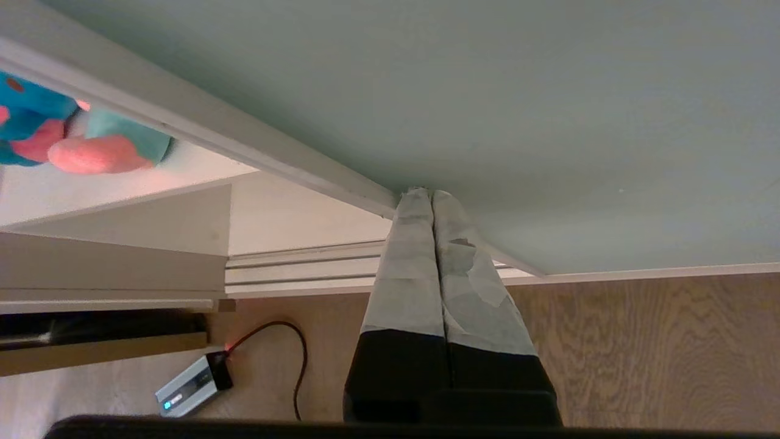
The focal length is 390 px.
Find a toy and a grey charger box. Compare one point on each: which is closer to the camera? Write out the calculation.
Toy: pixel (120, 147), depth ≈ 36.8 cm
Grey charger box: pixel (204, 380), depth ≈ 102.1 cm
Comparison: 36.8 < 102.1
Closer: toy
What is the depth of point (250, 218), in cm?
100.7
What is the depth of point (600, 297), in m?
0.74
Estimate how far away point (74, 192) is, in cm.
49.9
